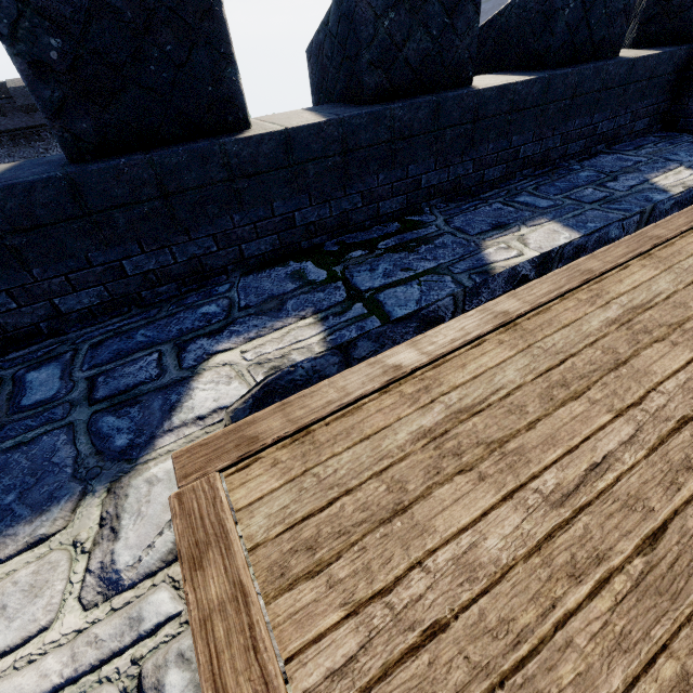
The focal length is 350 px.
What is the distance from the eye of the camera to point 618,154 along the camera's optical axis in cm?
472

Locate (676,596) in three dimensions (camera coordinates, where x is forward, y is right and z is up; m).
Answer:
(1.14, 1.09, -0.82)

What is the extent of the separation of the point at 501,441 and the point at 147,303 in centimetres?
284

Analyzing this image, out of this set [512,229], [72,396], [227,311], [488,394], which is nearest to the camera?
[488,394]

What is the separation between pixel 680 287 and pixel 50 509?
3.93 m

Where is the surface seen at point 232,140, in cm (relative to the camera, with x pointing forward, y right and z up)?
(264, -87, 157)

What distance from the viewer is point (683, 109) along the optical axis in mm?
5086

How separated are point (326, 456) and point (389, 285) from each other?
156cm

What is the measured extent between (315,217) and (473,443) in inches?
100

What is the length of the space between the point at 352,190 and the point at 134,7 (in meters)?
1.93

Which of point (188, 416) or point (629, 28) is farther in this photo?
point (629, 28)

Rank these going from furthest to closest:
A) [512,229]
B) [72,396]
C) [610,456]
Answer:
[512,229], [72,396], [610,456]

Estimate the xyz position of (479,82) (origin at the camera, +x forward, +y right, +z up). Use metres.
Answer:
(3.79, 1.45, 2.88)

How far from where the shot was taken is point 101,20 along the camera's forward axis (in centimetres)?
216

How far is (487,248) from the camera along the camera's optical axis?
3.07 meters

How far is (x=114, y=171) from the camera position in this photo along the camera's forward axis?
2.38 meters

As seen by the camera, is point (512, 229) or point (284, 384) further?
point (512, 229)

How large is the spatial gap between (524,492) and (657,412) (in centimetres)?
84

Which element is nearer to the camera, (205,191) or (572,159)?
(205,191)

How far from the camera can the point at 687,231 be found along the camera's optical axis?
2941mm

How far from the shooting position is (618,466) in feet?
4.89

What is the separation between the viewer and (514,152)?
414 centimetres

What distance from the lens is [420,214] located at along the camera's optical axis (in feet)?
12.4
